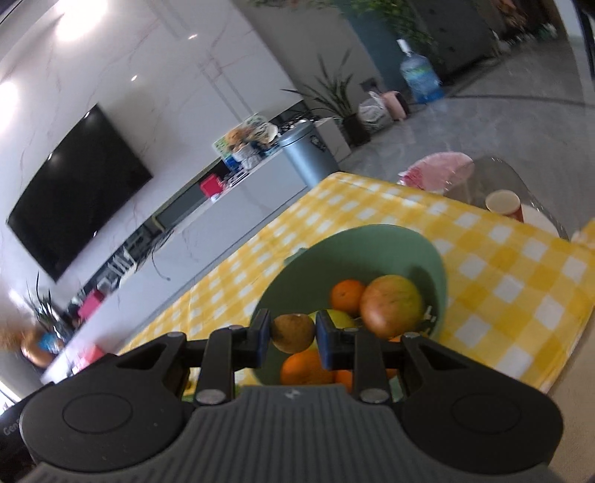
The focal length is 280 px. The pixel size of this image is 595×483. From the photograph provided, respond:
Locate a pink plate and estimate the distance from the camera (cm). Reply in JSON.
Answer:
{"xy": [439, 167], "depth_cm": 79.8}

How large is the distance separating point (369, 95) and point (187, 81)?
1457 mm

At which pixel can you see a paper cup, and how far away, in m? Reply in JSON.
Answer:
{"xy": [502, 203], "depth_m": 0.452}

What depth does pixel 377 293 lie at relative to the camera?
0.807ft

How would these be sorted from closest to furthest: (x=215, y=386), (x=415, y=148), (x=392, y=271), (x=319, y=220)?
(x=215, y=386) → (x=392, y=271) → (x=319, y=220) → (x=415, y=148)

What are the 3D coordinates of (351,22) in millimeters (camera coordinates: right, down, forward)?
(484, -1907, 1723)

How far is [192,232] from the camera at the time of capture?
5.627ft

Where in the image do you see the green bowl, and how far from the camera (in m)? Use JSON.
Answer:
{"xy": [372, 242], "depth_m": 0.297}

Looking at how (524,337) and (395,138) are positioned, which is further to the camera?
(395,138)

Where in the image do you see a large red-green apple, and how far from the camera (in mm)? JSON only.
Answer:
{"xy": [392, 310], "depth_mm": 230}

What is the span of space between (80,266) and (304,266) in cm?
217.5

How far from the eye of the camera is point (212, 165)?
73.32 inches

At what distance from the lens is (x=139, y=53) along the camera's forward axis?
4.450 ft

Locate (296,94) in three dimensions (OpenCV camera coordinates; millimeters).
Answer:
(22, -1157, 1861)

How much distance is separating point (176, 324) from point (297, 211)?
367mm

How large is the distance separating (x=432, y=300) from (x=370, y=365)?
7.86 inches

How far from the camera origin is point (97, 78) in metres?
1.305

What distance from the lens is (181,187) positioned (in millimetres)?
1827

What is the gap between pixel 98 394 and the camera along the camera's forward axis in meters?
0.048

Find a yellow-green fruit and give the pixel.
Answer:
(340, 320)

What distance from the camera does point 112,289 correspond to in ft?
5.687

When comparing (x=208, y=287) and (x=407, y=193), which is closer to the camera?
(x=407, y=193)
